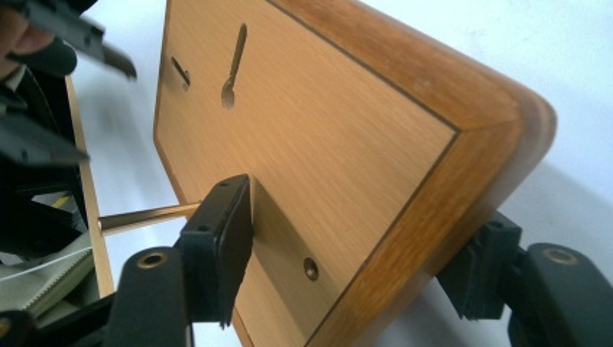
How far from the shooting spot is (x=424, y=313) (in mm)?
120

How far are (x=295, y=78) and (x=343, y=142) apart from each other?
2.3 centimetres

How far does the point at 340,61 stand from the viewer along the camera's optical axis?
0.230 feet

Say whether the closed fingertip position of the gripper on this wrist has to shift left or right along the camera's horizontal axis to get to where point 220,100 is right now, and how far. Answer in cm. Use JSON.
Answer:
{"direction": "left", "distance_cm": 4.1}

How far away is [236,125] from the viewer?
10.7 centimetres

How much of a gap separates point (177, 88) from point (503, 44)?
0.541ft

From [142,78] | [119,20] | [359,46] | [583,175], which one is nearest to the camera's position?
[359,46]

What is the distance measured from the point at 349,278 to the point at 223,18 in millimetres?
91

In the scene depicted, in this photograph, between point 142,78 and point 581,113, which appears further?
point 142,78

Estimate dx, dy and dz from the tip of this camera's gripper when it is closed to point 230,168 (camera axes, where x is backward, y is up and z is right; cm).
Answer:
(-0.3, 0.8, -3.6)

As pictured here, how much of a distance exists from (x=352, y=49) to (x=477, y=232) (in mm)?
49

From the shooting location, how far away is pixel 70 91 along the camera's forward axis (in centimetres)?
32.4

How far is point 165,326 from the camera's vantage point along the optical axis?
4.9cm

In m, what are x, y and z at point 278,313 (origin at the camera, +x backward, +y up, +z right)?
(-0.096, -0.043, -0.008)

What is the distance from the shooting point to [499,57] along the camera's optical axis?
14.8 centimetres

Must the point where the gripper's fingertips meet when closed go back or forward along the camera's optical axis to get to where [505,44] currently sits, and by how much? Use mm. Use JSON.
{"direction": "forward", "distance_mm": 38}

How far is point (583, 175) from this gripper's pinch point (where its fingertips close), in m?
0.094

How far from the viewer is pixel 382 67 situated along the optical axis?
0.063 meters

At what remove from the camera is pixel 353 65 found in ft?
0.222

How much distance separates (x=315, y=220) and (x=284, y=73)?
0.040 meters

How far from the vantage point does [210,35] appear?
0.118m

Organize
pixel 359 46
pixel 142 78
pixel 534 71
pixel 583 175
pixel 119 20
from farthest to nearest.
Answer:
pixel 119 20, pixel 142 78, pixel 534 71, pixel 583 175, pixel 359 46

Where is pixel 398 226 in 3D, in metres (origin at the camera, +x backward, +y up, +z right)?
(-0.063, -0.011, 0.019)

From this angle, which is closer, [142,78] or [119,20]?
[142,78]

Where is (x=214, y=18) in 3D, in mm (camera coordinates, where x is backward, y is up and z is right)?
(-111, 55, -32)

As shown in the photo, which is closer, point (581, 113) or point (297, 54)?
point (297, 54)
